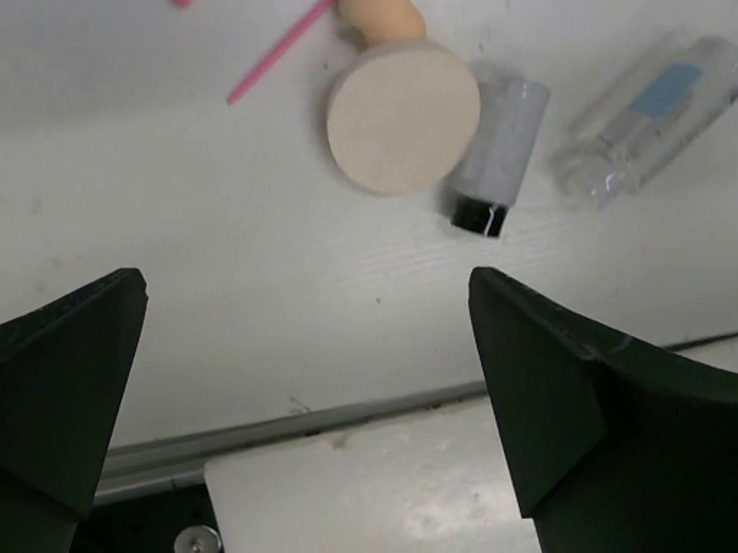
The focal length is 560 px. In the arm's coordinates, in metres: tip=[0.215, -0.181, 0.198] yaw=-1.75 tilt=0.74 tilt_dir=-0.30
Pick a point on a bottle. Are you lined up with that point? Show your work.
Bottle: at (708, 78)
Going straight down, the gripper lands at: (278, 193)
Offset right in the picture: about 0.241 m
Offset up in the picture: about 0.065 m
Picture right, in the arm's axes = (cos(yaw), sin(yaw)) = (cos(-1.75), sin(-1.75)) = (-0.178, -0.984)
Picture up, in the arm's axes = (-sin(yaw), cos(yaw)) = (0.984, -0.178)
Move = offset right * picture right + offset up * picture up = 0.241 * (-0.178, -0.984) + 0.065 * (0.984, -0.178) = (0.021, -0.249) m
New position = tip + move = (0.215, -0.181) + (0.021, -0.249) = (0.236, -0.430) m
Distance to move = sqrt(0.021^2 + (-0.249)^2) = 0.250 m
Lined up (within 0.02 m)? 0.250 >= 0.02, so no
